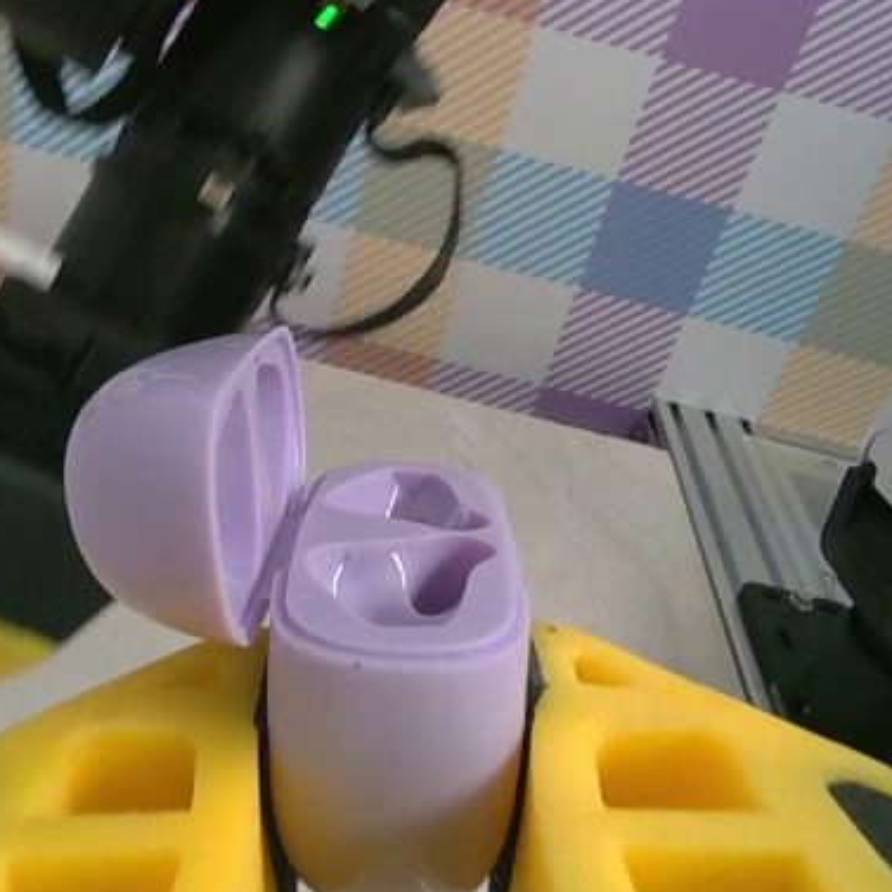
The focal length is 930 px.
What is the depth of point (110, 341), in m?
0.21
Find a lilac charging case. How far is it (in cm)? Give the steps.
Position in the image: (384, 576)
Opposite edges: (172, 351), (503, 835)
Span in the image = √((503 - 172)² + (835 - 351)²) = 586 px
Actual span ≈ 4.8 cm
Depth = focal length × actual span / span in the image = 930 × 4.8 / 586 = 7.6 cm
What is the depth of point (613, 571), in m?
0.54
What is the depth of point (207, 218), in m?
0.23
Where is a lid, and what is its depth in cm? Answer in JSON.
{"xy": [190, 450], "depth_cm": 7.2}
